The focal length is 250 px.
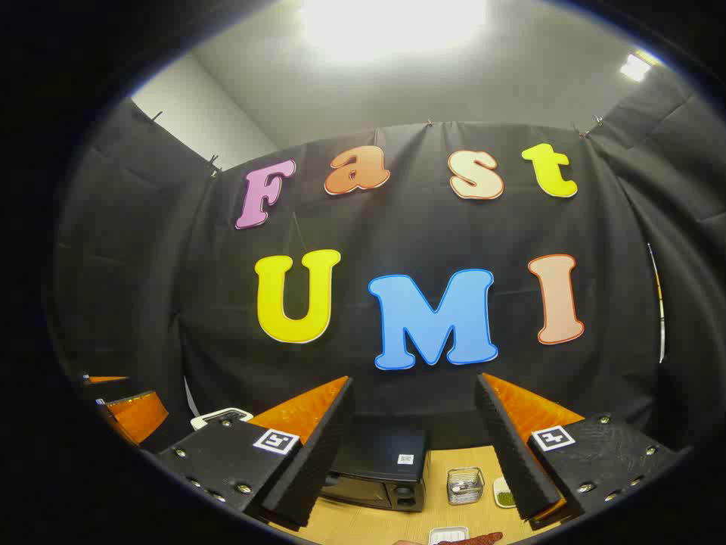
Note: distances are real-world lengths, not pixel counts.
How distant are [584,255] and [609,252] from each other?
9.8 cm

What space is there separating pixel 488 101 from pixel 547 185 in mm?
1195

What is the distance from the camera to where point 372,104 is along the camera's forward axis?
4.733ft

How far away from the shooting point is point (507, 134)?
66.9 centimetres

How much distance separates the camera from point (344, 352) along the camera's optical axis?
665mm

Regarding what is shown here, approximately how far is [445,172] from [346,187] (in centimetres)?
33.5

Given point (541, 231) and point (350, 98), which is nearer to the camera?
point (541, 231)

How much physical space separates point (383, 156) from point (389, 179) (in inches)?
4.91

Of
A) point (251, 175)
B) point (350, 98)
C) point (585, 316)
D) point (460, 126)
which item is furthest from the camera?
point (350, 98)

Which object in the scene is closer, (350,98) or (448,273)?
(448,273)

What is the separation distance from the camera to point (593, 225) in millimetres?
497

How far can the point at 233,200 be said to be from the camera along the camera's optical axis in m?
0.852

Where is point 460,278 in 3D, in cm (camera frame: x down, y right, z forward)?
(1.9, 26.2, 62.0)

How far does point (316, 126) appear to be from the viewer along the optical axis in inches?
67.15

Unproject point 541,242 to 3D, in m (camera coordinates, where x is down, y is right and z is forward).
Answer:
(-0.106, 0.513, 0.565)

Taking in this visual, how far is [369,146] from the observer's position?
0.805 m

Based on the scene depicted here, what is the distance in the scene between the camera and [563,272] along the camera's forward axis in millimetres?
523
